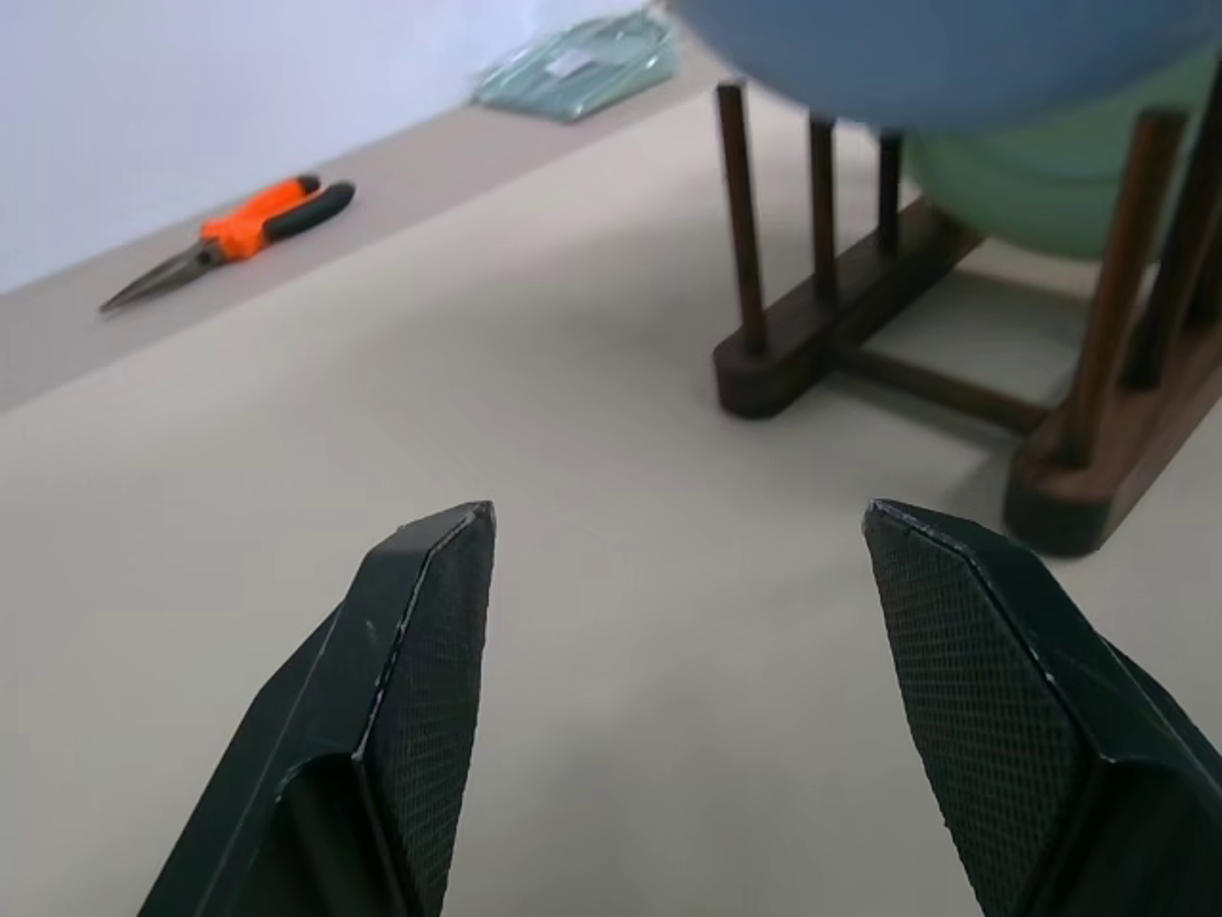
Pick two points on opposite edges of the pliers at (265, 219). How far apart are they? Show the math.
True size ≈ 14.1 cm
Opposite edges: (123, 288), (345, 181)
Size in the image = √((345 − 123)² + (288 − 181)²) = 246 px
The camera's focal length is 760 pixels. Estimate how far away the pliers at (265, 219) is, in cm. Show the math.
Depth = focal length × true size ÷ size in the image = 760 × 14.1 ÷ 246 = 43.6 cm
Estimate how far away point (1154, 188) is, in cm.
13.2
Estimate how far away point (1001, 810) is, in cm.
6.9
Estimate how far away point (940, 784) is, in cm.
8.2
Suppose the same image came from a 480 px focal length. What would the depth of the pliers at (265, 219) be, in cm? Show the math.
Depth = focal length × true size ÷ size in the image = 480 × 14.1 ÷ 246 = 27.5 cm
